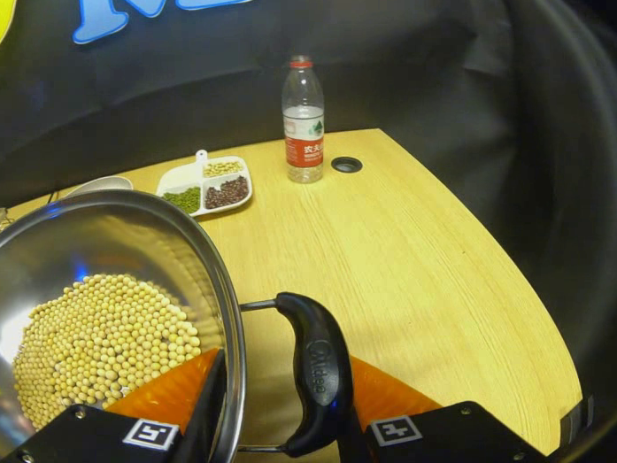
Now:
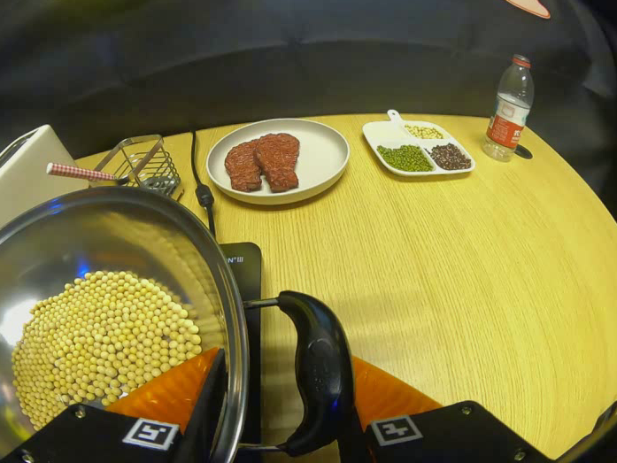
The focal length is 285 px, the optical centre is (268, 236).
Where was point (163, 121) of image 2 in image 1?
[38, 184]
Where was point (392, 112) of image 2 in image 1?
[200, 153]
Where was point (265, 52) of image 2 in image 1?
[86, 120]
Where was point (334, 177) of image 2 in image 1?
hidden
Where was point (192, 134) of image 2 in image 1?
[53, 193]
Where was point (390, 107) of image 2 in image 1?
[200, 147]
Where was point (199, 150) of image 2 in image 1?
hidden
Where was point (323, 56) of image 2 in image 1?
[131, 113]
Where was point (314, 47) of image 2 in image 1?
[122, 107]
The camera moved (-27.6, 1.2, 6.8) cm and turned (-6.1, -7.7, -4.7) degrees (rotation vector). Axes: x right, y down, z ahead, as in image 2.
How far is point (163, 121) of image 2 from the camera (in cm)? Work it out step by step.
Same point in image 1: (38, 184)
Lens distortion: too large to triangulate
Depth by eye ≈ 49.8 cm
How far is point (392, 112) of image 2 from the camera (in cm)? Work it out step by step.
Same point in image 1: (200, 153)
Lens distortion: too large to triangulate
Depth by eye ≈ 45.6 cm
